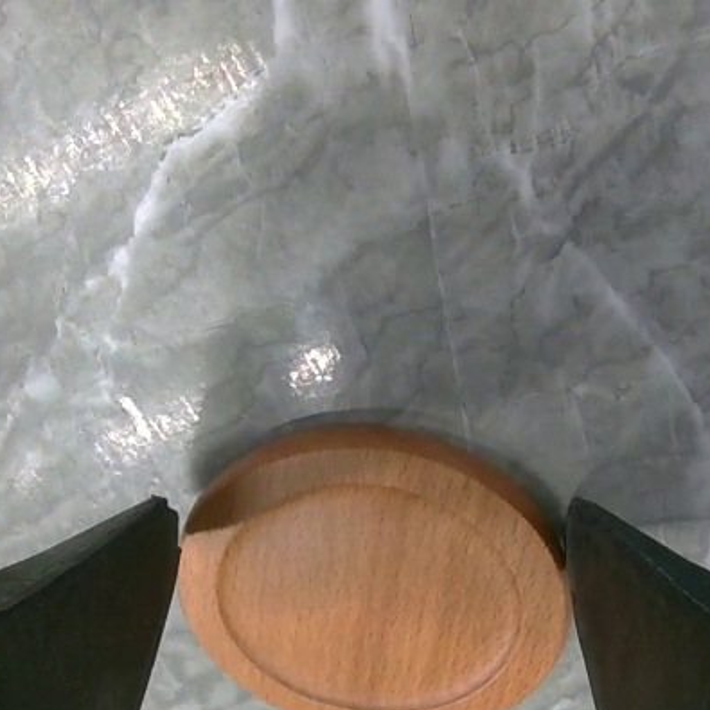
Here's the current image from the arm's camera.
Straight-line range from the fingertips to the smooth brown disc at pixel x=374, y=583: 0.017m.
